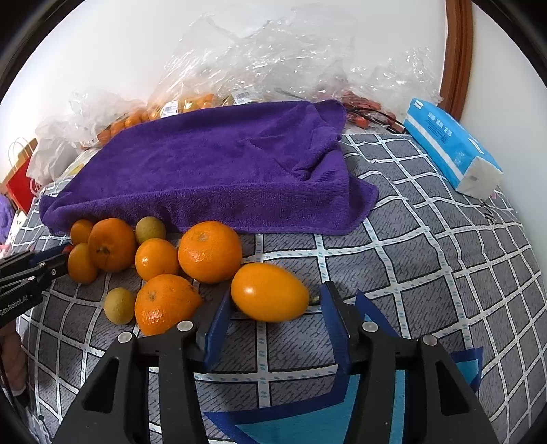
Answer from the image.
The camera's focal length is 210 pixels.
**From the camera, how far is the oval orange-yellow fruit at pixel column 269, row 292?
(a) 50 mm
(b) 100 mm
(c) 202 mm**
(b) 100 mm

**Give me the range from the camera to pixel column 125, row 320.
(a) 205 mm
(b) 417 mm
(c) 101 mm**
(c) 101 mm

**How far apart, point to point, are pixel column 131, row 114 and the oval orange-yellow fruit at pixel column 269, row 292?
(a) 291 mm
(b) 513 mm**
(b) 513 mm

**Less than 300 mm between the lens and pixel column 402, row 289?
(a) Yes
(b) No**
(a) Yes

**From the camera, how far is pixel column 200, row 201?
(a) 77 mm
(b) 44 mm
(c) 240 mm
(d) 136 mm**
(d) 136 mm

